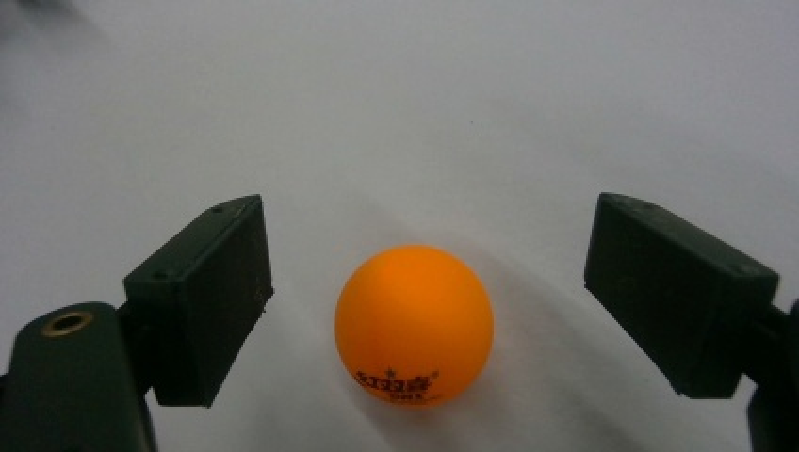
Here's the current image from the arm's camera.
* **object width the ball:** 3.7 centimetres
* **the ball range from camera:** 9.0 centimetres
